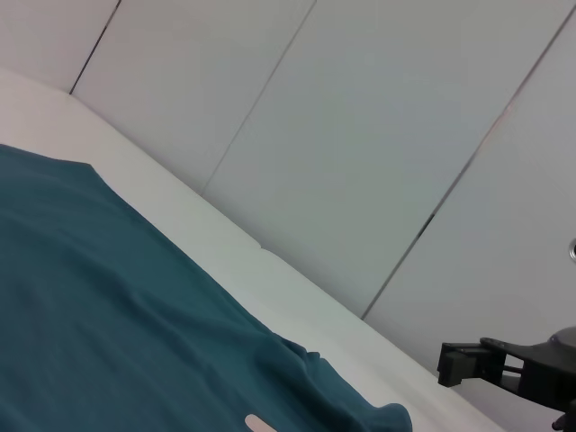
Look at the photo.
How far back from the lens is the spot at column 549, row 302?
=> I'd estimate 79.7cm.
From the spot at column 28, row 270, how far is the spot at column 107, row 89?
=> About 81.7cm.
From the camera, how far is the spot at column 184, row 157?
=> Approximately 107.4cm.
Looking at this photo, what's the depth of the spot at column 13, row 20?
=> The spot at column 13, row 20 sits about 100.2cm away.
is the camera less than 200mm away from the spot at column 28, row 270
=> No.
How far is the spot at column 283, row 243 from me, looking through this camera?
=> It's about 97.8cm away.
